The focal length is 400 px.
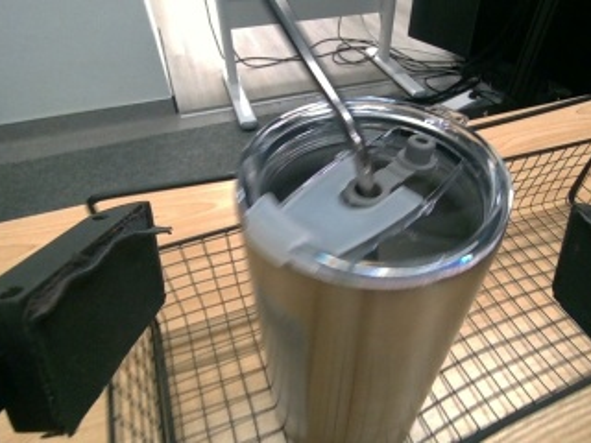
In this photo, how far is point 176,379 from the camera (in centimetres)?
25.1

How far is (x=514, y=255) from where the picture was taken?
30.2cm

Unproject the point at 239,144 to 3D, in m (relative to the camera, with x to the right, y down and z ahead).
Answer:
(-0.183, -0.254, 1.350)

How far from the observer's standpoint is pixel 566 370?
9.27 inches

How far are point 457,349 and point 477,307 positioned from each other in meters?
0.038

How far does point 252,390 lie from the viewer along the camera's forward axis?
0.242 metres

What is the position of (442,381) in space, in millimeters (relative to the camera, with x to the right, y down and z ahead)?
(90, 98, 238)

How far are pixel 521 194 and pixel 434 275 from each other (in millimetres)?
310

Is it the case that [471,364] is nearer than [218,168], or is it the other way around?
[471,364]

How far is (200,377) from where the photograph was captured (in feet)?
0.820

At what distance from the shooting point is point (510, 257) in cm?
30.1

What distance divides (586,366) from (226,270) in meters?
0.252

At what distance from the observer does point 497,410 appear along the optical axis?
22.3 cm

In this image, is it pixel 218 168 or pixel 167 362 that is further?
pixel 218 168

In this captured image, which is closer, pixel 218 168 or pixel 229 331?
pixel 229 331

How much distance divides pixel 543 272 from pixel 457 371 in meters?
0.115

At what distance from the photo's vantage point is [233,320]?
0.277 meters
